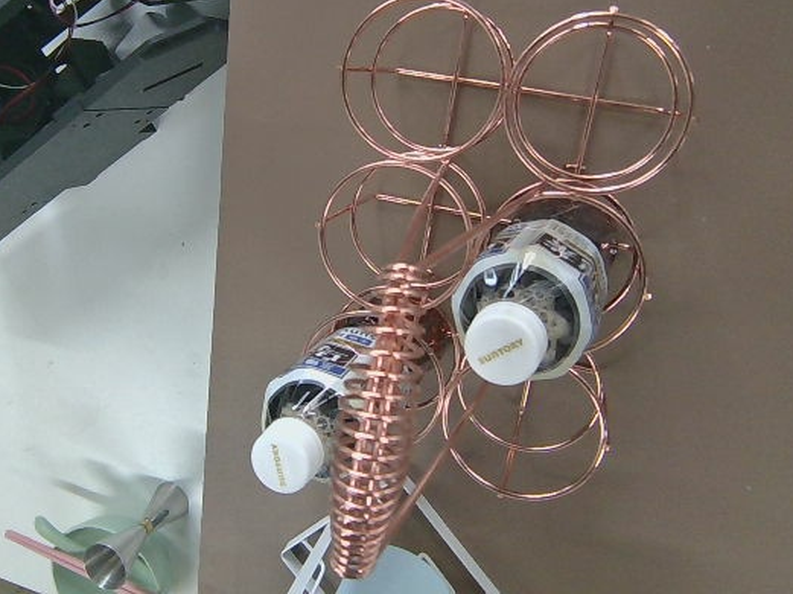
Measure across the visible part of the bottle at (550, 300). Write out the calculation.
Actual span: about 6.1 cm
Edge pixels: (484, 249), (596, 336)
Span in the image = sqrt((596 - 484)^2 + (336 - 249)^2) = 142 px
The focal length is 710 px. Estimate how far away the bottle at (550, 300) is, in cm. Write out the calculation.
Depth = focal length * actual span / span in the image = 710 * 6.1 / 142 = 30.5 cm
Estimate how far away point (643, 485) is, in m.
0.481
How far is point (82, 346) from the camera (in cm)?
73.7
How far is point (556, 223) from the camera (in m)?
0.359
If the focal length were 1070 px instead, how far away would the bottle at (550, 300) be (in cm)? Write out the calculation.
Depth = focal length * actual span / span in the image = 1070 * 6.1 / 142 = 46.0 cm
